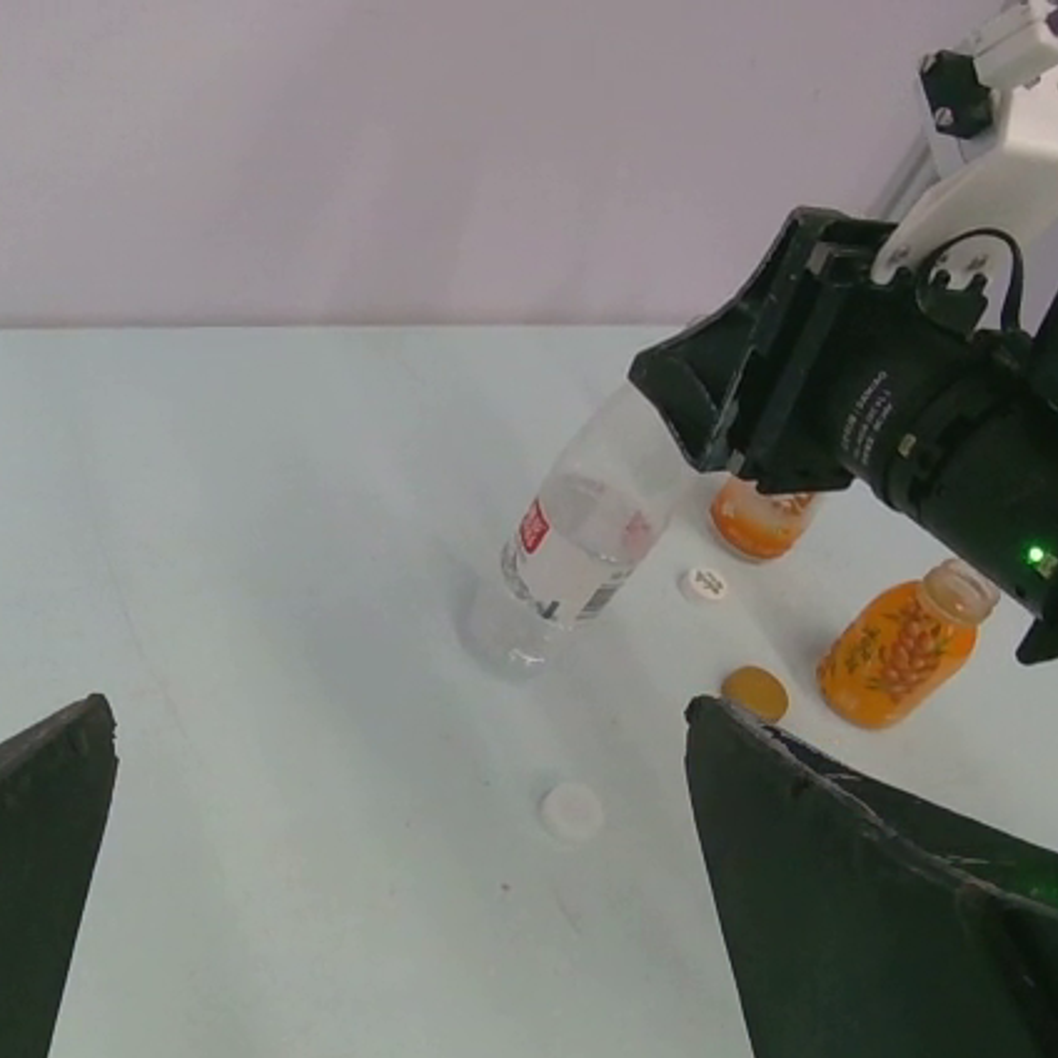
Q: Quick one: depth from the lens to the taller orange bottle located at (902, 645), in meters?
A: Estimated at 0.577 meters.
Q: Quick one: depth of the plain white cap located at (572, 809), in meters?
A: Estimated at 0.520 meters.
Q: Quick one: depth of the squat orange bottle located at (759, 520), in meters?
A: Estimated at 0.672 meters.
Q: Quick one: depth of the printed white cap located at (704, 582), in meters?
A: Estimated at 0.665 meters.
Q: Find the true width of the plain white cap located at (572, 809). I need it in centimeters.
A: About 3.4 centimeters across.
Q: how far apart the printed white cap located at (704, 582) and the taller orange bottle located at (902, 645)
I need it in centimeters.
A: Approximately 13.3 centimeters.
